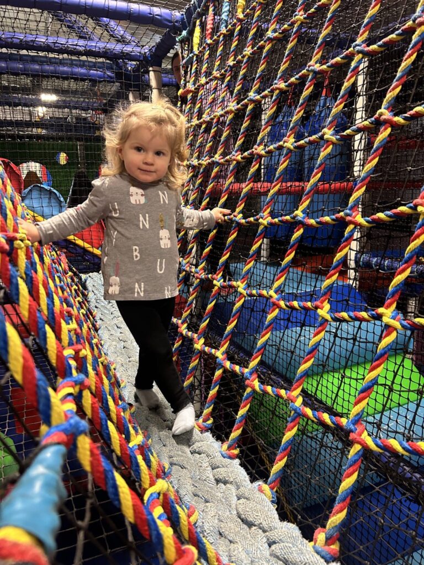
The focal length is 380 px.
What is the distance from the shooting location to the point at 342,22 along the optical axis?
4.87 ft

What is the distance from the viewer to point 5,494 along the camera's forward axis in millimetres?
301

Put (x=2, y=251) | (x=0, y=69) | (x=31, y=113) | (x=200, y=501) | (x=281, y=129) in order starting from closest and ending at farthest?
1. (x=2, y=251)
2. (x=200, y=501)
3. (x=281, y=129)
4. (x=0, y=69)
5. (x=31, y=113)

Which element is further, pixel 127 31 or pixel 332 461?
pixel 127 31

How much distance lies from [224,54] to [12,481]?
153cm

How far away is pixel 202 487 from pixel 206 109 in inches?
47.9

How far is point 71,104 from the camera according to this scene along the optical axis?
3076mm

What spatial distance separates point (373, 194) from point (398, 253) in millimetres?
313

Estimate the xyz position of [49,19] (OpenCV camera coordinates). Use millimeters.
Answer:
(-1242, -2014, 2922)

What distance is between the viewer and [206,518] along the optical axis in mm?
661

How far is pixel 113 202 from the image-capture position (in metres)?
0.88

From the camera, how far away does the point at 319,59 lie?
0.92m

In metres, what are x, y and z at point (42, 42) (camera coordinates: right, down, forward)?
(-0.98, -1.38, 2.20)

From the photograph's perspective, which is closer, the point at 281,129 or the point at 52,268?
the point at 52,268

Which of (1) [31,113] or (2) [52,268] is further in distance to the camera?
(1) [31,113]

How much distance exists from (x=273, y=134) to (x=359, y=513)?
4.39 feet

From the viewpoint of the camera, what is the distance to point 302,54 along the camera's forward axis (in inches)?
42.9

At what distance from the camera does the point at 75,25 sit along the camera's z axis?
226cm

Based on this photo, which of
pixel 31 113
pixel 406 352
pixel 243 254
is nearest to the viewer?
pixel 406 352

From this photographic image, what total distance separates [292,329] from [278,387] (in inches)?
18.4

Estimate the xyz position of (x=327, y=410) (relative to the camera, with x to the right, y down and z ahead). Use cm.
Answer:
(32, 36, 107)

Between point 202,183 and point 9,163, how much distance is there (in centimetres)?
120

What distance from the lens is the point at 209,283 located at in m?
1.70
